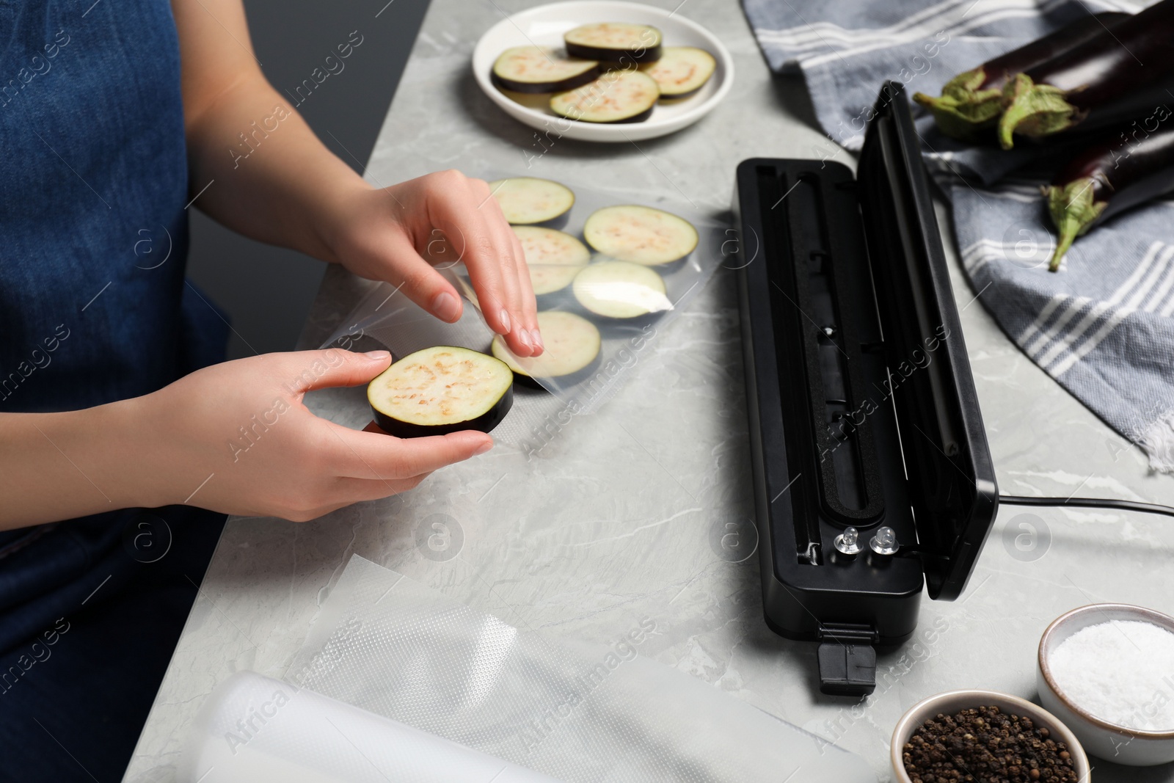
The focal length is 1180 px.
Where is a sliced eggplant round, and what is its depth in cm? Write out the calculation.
Position in the image: (442, 392)
Edge pixels: (367, 401), (512, 384)
Size in pixels = √((512 - 367)² + (401 - 384)²) = 146 px
Actual size ≈ 7.0 cm
Distance = focal length × actual size / size in pixels = 1180 × 7.0 / 146 = 56.6 cm
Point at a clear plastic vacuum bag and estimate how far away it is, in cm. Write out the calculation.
Position in the image: (561, 299)
Edge pixels: (326, 344), (734, 249)
Size in pixels = √((734 - 326)² + (344 - 249)²) = 419 px
Actual size ≈ 22.5 cm
Distance = focal length × actual size / size in pixels = 1180 × 22.5 / 419 = 63.4 cm
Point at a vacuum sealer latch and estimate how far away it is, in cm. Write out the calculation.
Position in the image: (848, 660)
Edge pixels: (845, 624), (849, 695)
Size in pixels = √((849 - 845)² + (695 - 624)²) = 71 px
Actual size ≈ 3.0 cm
Distance = focal length × actual size / size in pixels = 1180 × 3.0 / 71 = 49.9 cm
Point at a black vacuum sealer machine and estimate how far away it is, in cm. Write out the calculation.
Position in the image: (857, 401)
Edge pixels: (872, 688), (880, 92)
Size in pixels = √((880 - 872)² + (688 - 92)²) = 596 px
Actual size ≈ 27.7 cm
Distance = focal length × actual size / size in pixels = 1180 × 27.7 / 596 = 54.8 cm
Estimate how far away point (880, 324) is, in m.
0.61
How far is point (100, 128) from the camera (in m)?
0.61
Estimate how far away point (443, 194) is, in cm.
60.5
